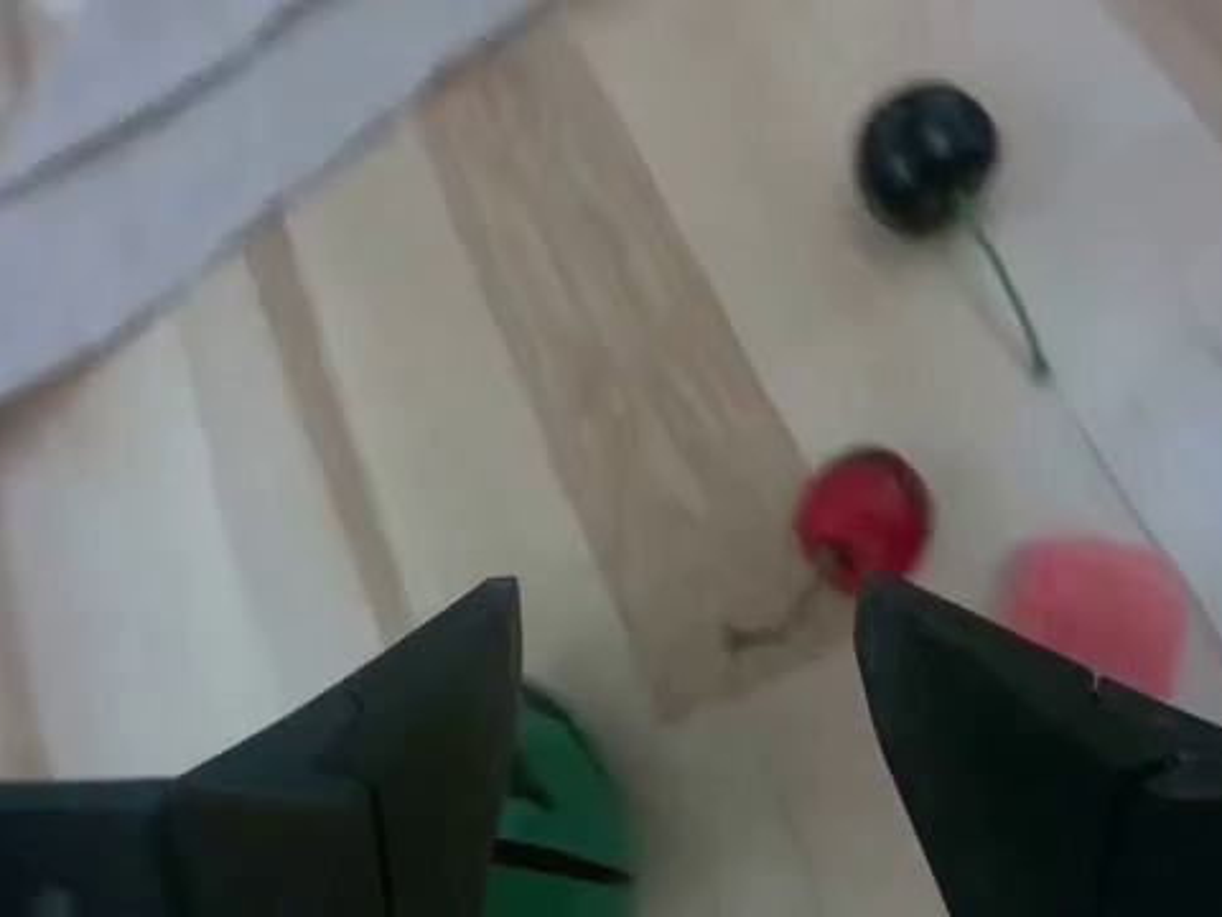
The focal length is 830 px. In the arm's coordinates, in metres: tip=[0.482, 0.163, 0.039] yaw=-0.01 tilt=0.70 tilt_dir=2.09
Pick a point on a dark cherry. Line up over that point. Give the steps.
Dark cherry: at (927, 143)
Spot straight below the gripper: (766, 617)
Error right in the image ≈ 0.035 m
Error up in the image ≈ 0.077 m
Image right, in the arm's axes = (cos(yaw), sin(yaw)) = (cos(-0.01), sin(-0.01)) = (1.000, -0.010)
Image up, in the arm's axes = (-sin(yaw), cos(yaw)) = (0.010, 1.000)
Move = error right × image right + error up × image up = 0.035 × (1.000, -0.010) + 0.077 × (0.010, 1.000) = (0.036, 0.077) m
Goal = tip + move = (0.482, 0.163) + (0.036, 0.077) = (0.518, 0.240) m
Distance to move = √(0.036² + 0.077²) = 0.085 m
Lined up before the move (within 0.02 m)? 0.085 ≥ 0.02, so no
